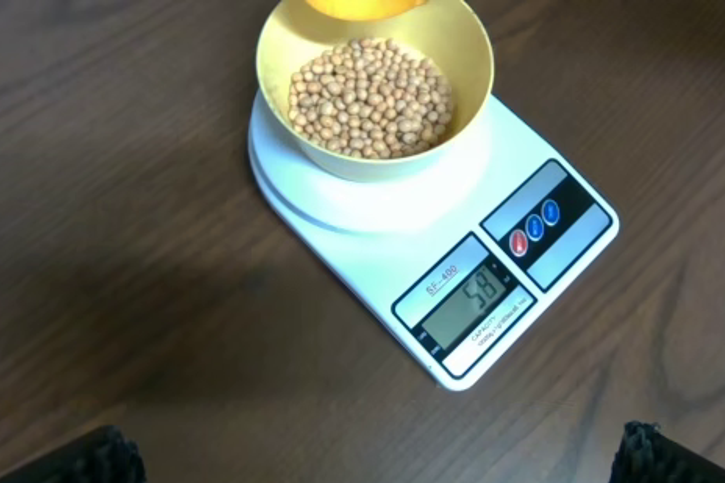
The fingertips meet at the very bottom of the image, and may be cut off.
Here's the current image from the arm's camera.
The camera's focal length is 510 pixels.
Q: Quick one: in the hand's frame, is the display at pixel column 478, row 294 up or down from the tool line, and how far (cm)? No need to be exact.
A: Down by 6 cm
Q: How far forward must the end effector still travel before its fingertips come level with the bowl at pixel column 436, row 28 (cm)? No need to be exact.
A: 24 cm
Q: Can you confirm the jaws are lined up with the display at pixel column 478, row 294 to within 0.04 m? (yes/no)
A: No
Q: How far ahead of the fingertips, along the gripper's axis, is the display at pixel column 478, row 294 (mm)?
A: 184 mm
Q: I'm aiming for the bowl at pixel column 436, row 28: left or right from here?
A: Right
